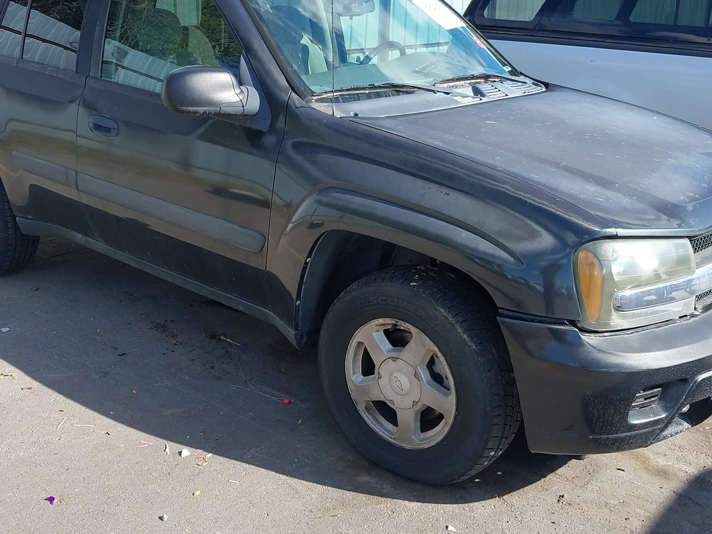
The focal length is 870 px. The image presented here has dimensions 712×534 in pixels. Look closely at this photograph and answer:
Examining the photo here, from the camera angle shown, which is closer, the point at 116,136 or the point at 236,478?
the point at 236,478

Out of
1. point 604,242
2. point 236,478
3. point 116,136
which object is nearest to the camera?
point 604,242

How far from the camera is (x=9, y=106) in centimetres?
452

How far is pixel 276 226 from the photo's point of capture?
3425 millimetres

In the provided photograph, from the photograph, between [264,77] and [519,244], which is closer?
[519,244]

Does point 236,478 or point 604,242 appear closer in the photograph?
point 604,242

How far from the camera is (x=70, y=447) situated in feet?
11.4

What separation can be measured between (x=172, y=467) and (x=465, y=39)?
98.4 inches

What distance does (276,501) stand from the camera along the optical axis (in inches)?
125

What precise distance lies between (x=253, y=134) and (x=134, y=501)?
4.75ft

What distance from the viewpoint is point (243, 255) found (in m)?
3.60

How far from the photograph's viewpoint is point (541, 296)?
2766 mm

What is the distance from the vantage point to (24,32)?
4506 mm

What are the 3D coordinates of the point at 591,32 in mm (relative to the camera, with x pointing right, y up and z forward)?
(1722, 1718, 6320)

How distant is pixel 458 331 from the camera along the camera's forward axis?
2935 millimetres

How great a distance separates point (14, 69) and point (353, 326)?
249cm

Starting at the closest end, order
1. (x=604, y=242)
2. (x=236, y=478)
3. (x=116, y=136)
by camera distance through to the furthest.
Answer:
(x=604, y=242) → (x=236, y=478) → (x=116, y=136)

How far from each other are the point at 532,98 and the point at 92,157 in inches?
81.6

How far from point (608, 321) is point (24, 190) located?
3200 mm

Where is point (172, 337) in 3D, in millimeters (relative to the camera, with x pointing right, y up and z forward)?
(-938, -361, 4481)

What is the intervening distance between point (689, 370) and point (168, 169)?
2.24 m

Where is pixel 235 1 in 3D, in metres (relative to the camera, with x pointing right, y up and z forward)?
(-0.50, 1.11, 3.59)

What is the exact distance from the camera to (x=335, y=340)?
10.9 ft
